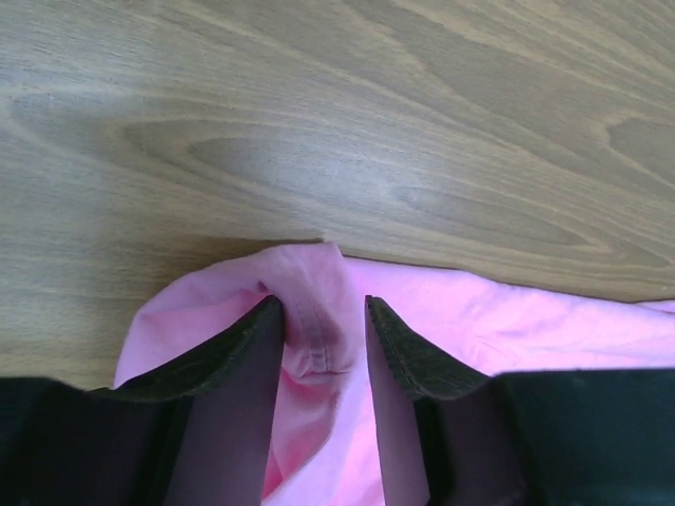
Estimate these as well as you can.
Find out if point (629,99) is farther than 14 centimetres from the camera
Write 1 for yes and 0 for no.
Answer:
1
Find out if point (425,280) is farther than 40 centimetres from the camera
Write 1 for yes and 0 for no.
Answer:
0
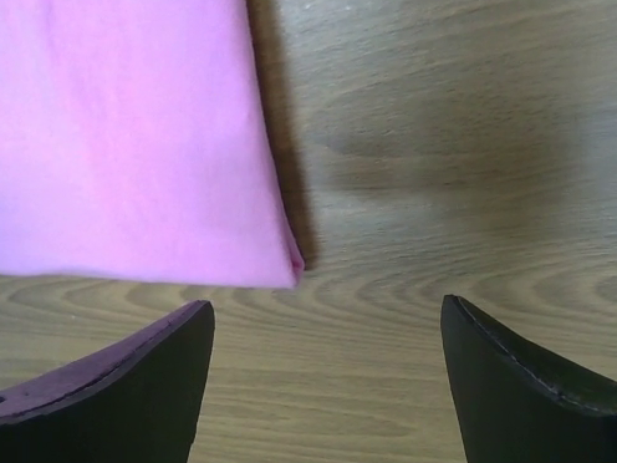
Find out if point (490,28) is farther than 20 centimetres from the camera
Write 1 for yes and 0 for no.
Answer:
0
Find out if point (477,335) is farther than 20 centimetres from the camera
Write 1 for yes and 0 for no.
Answer:
0
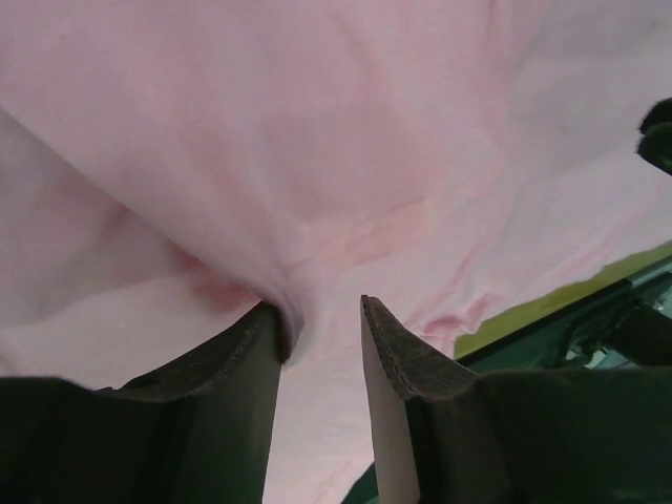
Find out if point (417,316) is farther than 10 centimetres from the camera
Write 1 for yes and 0 for no.
Answer:
1
Find out if point (243,211) is farther than 7.1 centimetres from the camera
Write 1 for yes and 0 for no.
Answer:
1
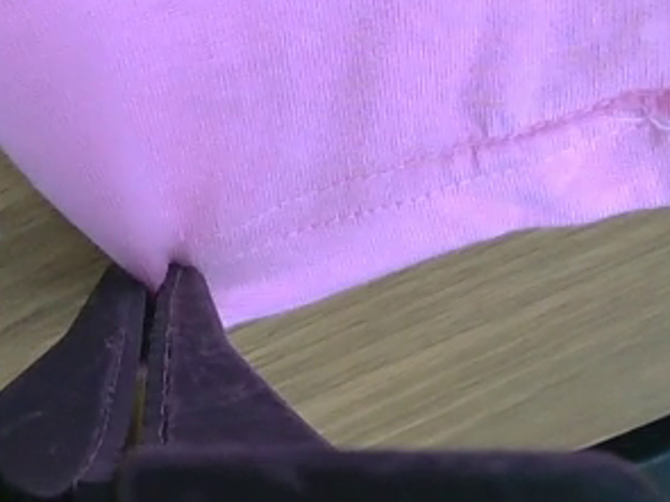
Find out if point (630,130) is farther than 30 centimetres from the camera
Write 1 for yes and 0 for no.
Answer:
0
Find out if point (403,241) is farther than 9.7 centimetres from the camera
Write 1 for yes and 0 for no.
Answer:
1
